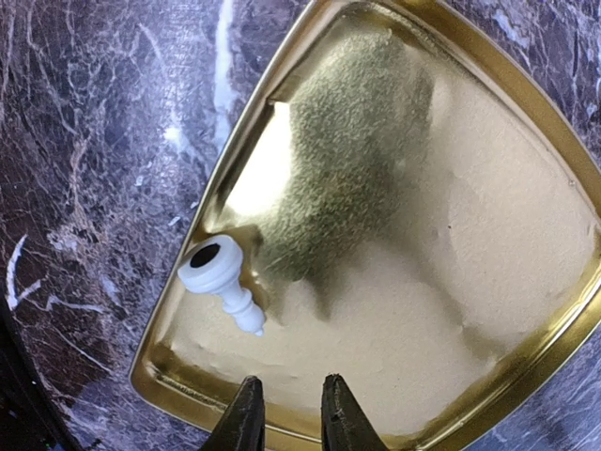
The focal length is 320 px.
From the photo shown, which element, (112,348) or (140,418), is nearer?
(112,348)

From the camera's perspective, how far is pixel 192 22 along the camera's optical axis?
75 mm

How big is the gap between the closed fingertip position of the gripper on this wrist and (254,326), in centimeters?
2.4

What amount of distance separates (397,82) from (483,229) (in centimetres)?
5.6

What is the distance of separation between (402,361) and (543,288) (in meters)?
0.069

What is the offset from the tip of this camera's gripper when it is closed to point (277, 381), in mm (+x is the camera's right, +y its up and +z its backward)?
(-6, -13, -31)

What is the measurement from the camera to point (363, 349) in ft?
0.383

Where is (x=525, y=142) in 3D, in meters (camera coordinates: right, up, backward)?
(0.076, 0.027, -0.084)

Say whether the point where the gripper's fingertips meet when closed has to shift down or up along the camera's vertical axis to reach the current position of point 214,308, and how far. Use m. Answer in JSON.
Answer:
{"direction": "up", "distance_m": 0.023}

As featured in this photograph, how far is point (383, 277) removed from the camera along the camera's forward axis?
103 mm

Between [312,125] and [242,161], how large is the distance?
0.022 m

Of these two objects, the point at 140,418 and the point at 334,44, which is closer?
the point at 334,44

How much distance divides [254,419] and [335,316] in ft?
0.152

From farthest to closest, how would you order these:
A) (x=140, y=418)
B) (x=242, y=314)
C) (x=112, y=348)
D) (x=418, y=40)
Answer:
1. (x=140, y=418)
2. (x=112, y=348)
3. (x=242, y=314)
4. (x=418, y=40)

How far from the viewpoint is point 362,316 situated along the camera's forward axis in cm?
11.0

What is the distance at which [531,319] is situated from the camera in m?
0.113

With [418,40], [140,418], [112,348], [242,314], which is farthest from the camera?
[140,418]

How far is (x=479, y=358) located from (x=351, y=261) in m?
0.085

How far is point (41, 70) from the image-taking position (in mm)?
78

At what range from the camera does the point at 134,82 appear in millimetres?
81

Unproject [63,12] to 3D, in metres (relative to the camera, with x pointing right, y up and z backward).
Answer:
(-0.074, 0.069, -0.070)

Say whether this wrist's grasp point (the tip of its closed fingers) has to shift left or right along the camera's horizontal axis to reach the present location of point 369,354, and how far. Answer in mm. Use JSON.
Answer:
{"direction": "right", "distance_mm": 30}

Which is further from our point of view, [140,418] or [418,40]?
[140,418]

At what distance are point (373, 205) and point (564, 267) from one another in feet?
0.312

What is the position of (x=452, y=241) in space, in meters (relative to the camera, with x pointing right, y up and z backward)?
(0.053, -0.005, -0.098)

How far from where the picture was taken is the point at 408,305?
0.354ft

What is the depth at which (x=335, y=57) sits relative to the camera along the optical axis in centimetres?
7.8
